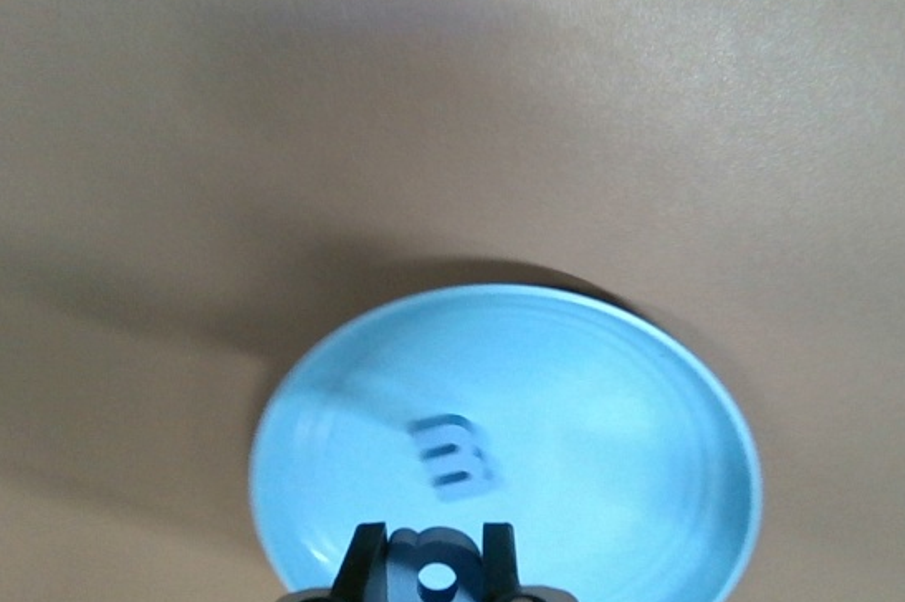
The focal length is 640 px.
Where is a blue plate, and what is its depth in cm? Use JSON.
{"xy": [464, 409], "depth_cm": 25.1}
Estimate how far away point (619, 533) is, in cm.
26.9
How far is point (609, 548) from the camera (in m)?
0.272
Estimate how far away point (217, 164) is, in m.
0.222
